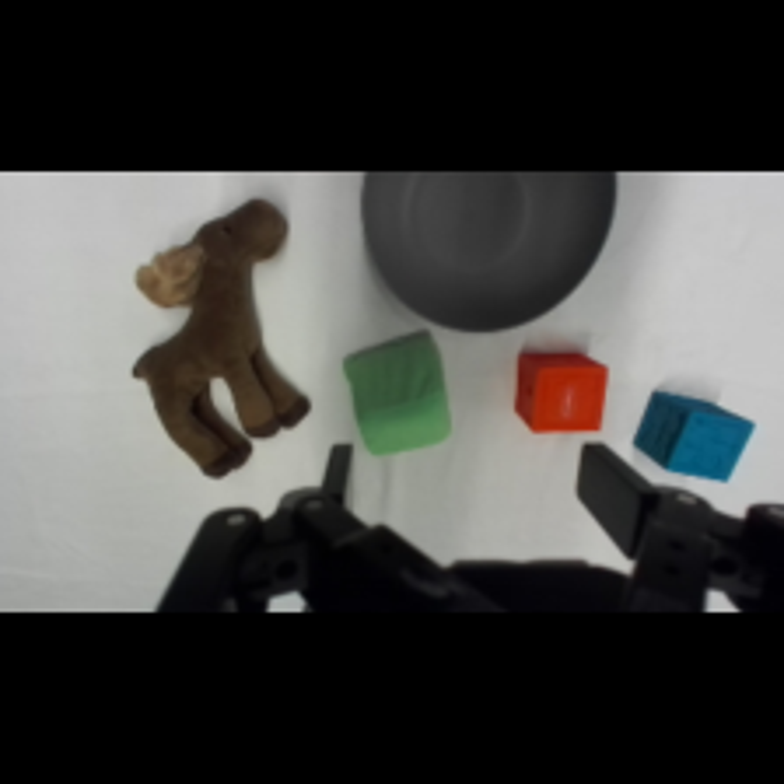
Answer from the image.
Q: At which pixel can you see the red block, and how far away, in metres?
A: [561, 390], 0.336 m
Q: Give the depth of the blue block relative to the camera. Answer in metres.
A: 0.346 m
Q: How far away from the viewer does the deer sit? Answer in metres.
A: 0.328 m
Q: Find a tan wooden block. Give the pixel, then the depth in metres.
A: not in view
